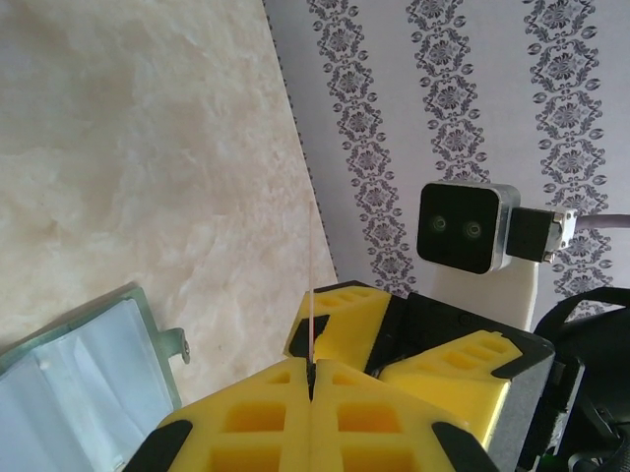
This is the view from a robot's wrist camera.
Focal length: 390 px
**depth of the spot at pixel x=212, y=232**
36.7 centimeters.

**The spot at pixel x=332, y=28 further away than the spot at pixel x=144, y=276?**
Yes.

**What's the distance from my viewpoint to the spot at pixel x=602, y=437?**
21.3 centimeters.

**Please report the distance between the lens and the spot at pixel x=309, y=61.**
57.7 centimeters.

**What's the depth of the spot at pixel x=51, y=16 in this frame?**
25.2 centimeters.

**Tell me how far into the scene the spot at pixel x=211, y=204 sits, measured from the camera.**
37.1 centimeters.

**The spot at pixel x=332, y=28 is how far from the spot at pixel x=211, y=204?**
34.7 centimeters.

